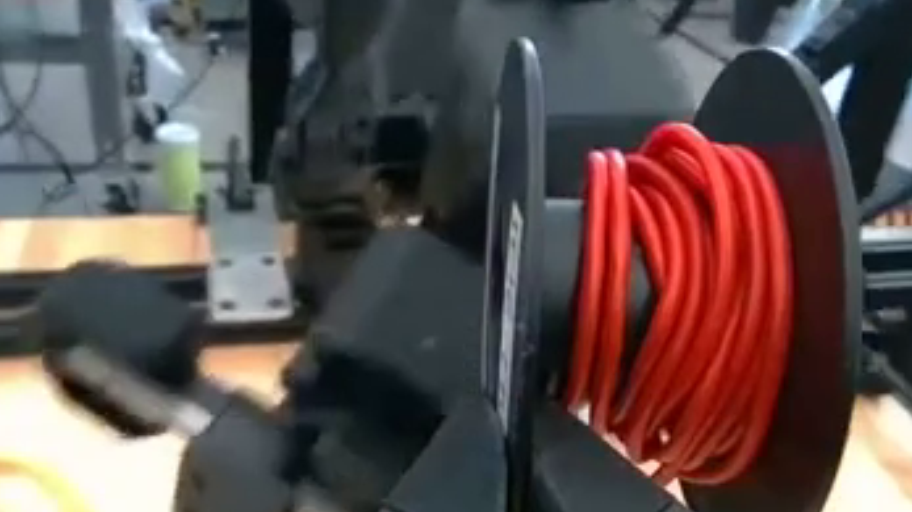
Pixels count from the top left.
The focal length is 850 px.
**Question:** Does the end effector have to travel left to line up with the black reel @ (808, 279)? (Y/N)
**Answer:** N

